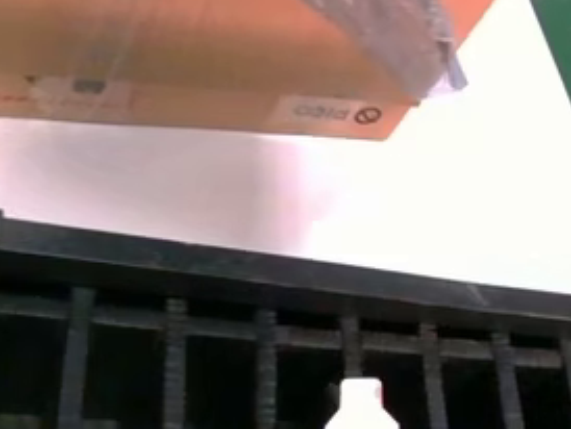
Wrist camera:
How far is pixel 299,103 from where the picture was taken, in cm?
54.1 cm
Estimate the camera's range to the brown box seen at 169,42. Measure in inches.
18.4 in
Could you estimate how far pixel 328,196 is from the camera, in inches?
22.0 in
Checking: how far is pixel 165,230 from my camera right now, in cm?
50.6 cm
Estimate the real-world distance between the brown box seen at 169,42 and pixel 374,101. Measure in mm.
153 mm
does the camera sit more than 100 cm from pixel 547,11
yep
